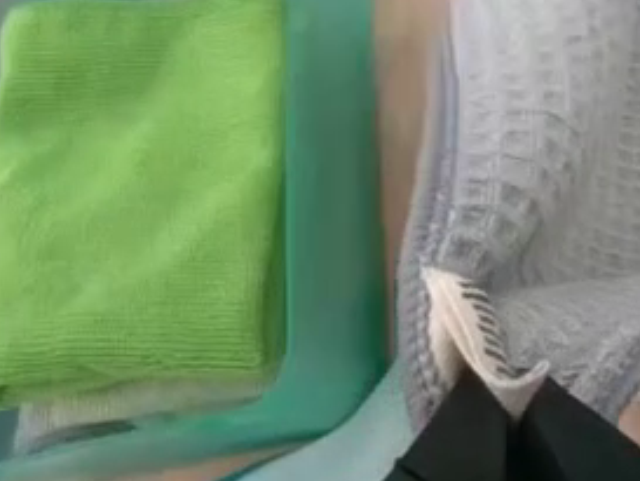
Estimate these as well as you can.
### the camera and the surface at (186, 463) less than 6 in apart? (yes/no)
no

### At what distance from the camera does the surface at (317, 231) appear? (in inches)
9.9 in

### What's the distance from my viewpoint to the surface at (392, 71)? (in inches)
13.0 in

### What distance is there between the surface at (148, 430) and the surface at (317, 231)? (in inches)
3.3 in

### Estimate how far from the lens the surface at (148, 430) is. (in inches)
10.0 in

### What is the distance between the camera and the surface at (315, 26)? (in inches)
11.4 in

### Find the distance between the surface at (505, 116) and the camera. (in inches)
5.9 in

